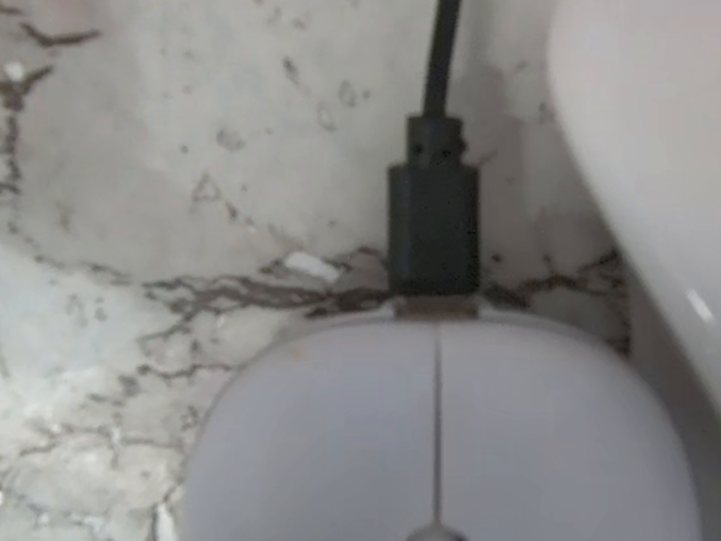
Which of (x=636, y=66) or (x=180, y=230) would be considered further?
(x=180, y=230)

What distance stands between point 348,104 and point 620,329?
4.0 cm

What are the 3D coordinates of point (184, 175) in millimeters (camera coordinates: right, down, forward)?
(-20, -10, 86)

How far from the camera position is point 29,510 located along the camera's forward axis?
0.10m

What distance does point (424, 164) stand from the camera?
0.08 m

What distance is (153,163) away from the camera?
0.09 meters

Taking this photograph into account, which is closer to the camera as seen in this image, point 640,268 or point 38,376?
point 640,268

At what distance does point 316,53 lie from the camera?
0.08 metres

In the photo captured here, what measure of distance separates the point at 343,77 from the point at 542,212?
2.7cm

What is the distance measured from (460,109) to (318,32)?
1.8 cm

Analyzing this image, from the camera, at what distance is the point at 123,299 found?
90 millimetres

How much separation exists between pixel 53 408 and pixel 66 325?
11 millimetres

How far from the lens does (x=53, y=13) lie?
84 mm

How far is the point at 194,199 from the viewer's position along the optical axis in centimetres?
8.6

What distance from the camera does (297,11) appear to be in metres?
0.08

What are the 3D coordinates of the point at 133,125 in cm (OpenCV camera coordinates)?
(-2.6, -1.6, 8.5)
